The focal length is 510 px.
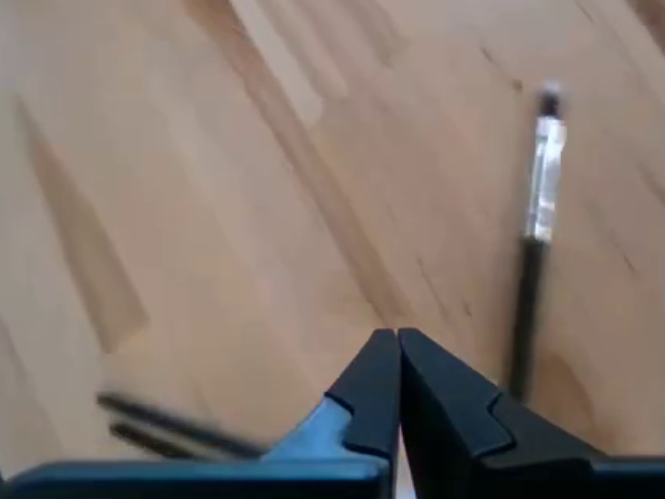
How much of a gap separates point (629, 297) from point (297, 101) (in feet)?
0.36

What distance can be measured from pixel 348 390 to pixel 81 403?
18.6 centimetres

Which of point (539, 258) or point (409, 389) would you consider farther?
point (539, 258)

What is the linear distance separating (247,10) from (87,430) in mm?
179

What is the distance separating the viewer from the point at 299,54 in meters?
0.16

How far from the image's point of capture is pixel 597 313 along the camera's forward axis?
0.412 ft

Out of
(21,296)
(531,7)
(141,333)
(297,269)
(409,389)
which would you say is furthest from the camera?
(21,296)

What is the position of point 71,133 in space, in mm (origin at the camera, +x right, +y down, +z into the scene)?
(-103, -46, 208)

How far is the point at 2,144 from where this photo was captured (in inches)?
8.97

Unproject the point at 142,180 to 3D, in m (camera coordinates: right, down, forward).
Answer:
(-0.070, -0.025, 0.192)

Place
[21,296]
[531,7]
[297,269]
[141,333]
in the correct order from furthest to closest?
[21,296] > [141,333] > [297,269] > [531,7]

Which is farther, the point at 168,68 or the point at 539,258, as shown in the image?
the point at 168,68

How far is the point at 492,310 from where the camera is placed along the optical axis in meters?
0.14

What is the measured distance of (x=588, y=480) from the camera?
0.04 m

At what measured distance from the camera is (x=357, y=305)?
0.513 feet

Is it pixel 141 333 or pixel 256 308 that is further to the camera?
pixel 141 333

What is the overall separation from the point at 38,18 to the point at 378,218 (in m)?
0.17

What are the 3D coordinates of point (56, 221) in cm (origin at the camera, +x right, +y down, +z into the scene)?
(-11.4, -1.1, 21.6)

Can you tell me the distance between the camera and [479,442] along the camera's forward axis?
59 mm

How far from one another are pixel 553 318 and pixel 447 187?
0.04 m

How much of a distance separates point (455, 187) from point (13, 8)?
20.0 centimetres

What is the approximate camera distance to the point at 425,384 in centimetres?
7.7

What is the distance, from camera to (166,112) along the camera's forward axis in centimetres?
18.4
